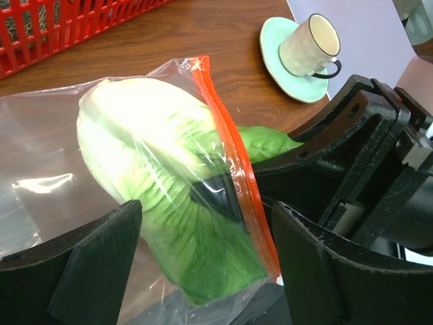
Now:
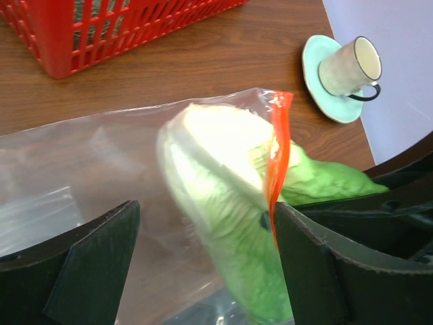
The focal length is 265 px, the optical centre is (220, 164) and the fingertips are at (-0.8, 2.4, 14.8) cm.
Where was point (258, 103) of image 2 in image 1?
[177, 73]
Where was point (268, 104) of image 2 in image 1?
[188, 71]
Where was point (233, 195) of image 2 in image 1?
[154, 167]
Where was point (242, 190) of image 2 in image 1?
[159, 160]
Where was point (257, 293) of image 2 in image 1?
[189, 268]
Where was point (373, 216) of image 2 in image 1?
[286, 169]
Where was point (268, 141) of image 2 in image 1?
[184, 107]
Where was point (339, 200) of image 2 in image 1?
[260, 161]
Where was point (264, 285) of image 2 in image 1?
[197, 259]
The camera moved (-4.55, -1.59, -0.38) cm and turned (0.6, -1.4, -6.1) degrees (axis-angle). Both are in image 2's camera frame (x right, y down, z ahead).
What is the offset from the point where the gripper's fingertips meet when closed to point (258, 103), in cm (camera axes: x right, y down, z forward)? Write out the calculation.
Match in image 1: (177, 73)
Lens distortion: small
Corrected for the turn = (177, 73) rotated by (-0.6, 1.4, 6.1) degrees = (193, 73)
Parallax in x = 193 − 258 = -65 px
Pixels from centre = 193 − 220 = -27 px
Depth = (focal length × move right − pixels from centre × move ahead) ÷ parallax = (265 × (-4.55) − (-27) × (-0.38)) ÷ (-65) = (-1205.75 − 10.26) ÷ (-65) = -1216.01 ÷ (-65) = 18.7 cm
Right of the camera = (x − centre x) × depth ÷ focal length = (258 − 220) × 18.7 ÷ 265 = 2.7 cm
Down from the camera = (y − centre y) × depth ÷ focal length = (103 − 164) × 18.7 ÷ 265 = -4.3 cm
Offset = (right, down, depth) − fingertips = (2.7, -4.3, 18.7) − (-0.8, 2.4, 14.8) = (3.5, -6.7, 3.9) cm
Between the fingers? no
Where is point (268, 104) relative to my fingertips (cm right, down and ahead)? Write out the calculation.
Match in image 1: (188, 71)
Lens distortion: small
Corrected for the turn = (188, 71) rotated by (-0.6, 1.4, 6.1) degrees = (204, 72)
Parallax in x = 204 − 268 = -64 px
Pixels from centre = 204 − 220 = -16 px
Depth = (focal length × move right − pixels from centre × move ahead) ÷ parallax = (265 × (-4.55) − (-16) × (-0.38)) ÷ (-64) = (-1205.75 − 6.08) ÷ (-64) = -1211.83 ÷ (-64) = 18.9 cm
Right of the camera = (x − centre x) × depth ÷ focal length = (268 − 220) × 18.9 ÷ 265 = 3.4 cm
Down from the camera = (y − centre y) × depth ÷ focal length = (104 − 164) × 18.9 ÷ 265 = -4.3 cm
Offset = (right, down, depth) − fingertips = (3.4, -4.3, 18.9) − (-0.8, 2.4, 14.8) = (4.2, -6.7, 4.1) cm
Between the fingers? no
